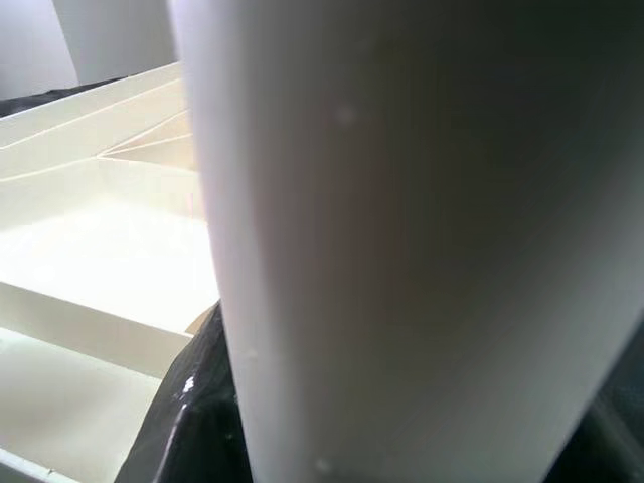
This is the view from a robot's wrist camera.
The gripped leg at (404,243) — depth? 5.1 centimetres.
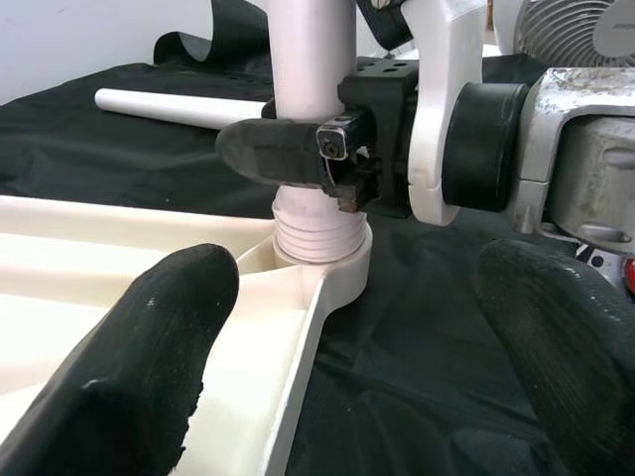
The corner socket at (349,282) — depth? 21.0 centimetres.
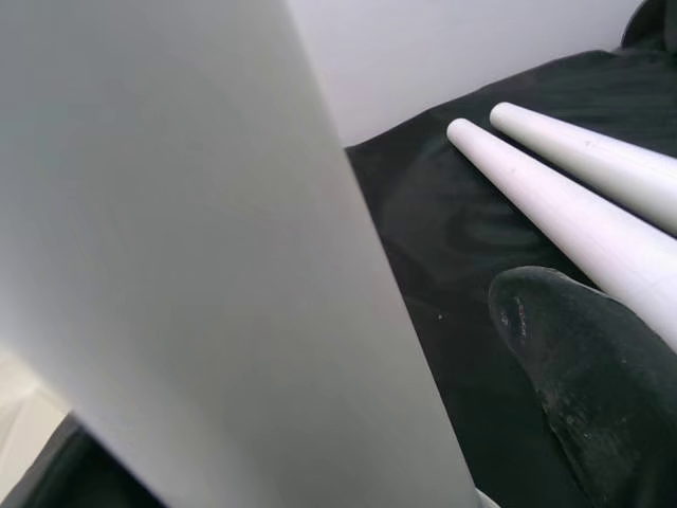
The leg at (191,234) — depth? 6.1 centimetres.
